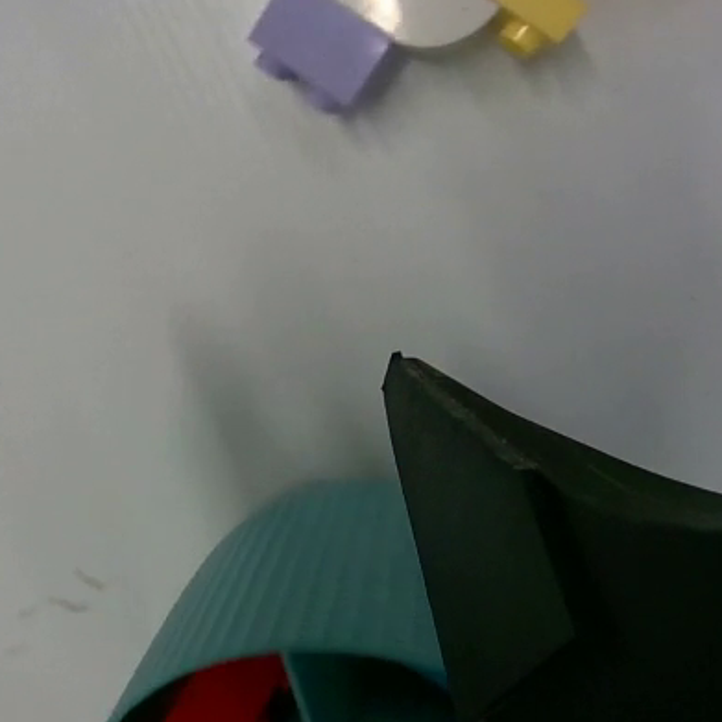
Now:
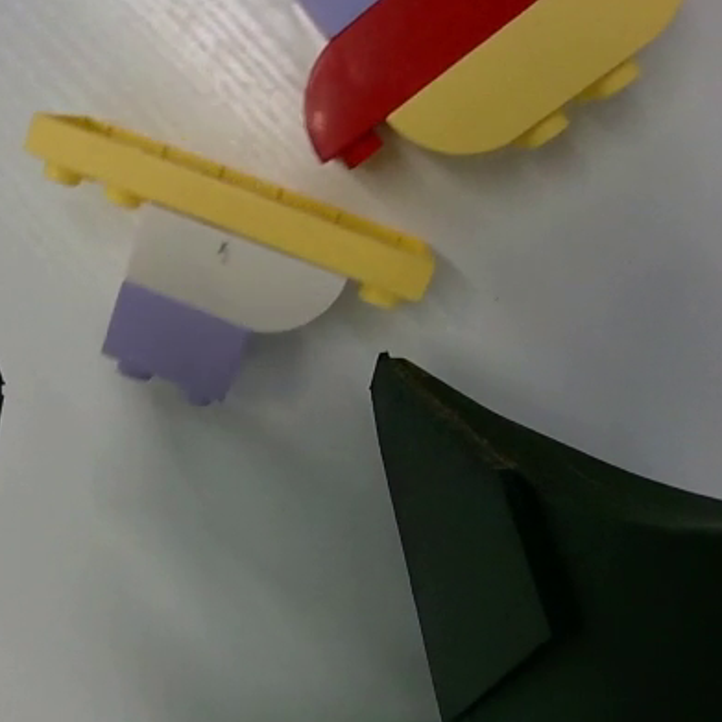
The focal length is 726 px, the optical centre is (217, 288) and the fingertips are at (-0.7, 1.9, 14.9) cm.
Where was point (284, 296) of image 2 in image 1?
[435, 12]
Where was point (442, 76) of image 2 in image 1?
out of view
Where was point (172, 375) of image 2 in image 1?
[309, 78]
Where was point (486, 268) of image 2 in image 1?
[615, 49]
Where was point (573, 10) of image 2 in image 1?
out of view
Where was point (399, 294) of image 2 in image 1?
[544, 33]
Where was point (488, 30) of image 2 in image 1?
out of view
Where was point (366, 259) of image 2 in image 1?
out of view
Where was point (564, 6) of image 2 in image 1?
out of view
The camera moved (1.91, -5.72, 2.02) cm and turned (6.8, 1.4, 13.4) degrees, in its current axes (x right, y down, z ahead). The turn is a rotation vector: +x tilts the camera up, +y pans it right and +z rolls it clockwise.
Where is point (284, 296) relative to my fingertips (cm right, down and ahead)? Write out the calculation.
In image 1: (435, 12)
Lens distortion: small
With the camera's turn undone = (435, 12) rotated by (-6.8, -1.4, -13.4) degrees = (351, 69)
Parallax in y = 69 - 296 = -227 px
Pixels from centre = 69 - 288 = -219 px
Depth = (focal length × move down - pixels from centre × move ahead) / parallax = (726 × (-5.72) - (-219) × 2.02) / (-227) = (-4152.72 - (-442.38)) / (-227) = -3710.34 / (-227) = 16.3 cm
Right of the camera = (x - centre x) × depth / focal length = (284 - 217) × 16.3 / 726 = 1.5 cm
Down from the camera = (y - centre y) × depth / focal length = (296 - 288) × 16.3 / 726 = 0.2 cm
From the fingertips = (right, down, depth) - fingertips = (1.5, 0.2, 16.3) - (-0.7, 1.9, 14.9) = (2.2, -1.7, 1.4) cm
Between the fingers? no
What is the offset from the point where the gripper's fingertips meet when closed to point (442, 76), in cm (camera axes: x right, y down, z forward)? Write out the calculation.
In image 1: out of view, so can't triangulate
Depth by eye ≈ 14.5 cm
Right of the camera = (x - centre x) × depth / focal length = (442 - 217) × 14.5 / 726 = 4.5 cm
Down from the camera = (y - centre y) × depth / focal length = (76 - 288) × 14.5 / 726 = -4.2 cm
From the fingertips = (right, down, depth) - fingertips = (4.5, -4.2, 14.5) - (-0.7, 1.9, 14.9) = (5.2, -6.1, -0.4) cm
Between the fingers? no
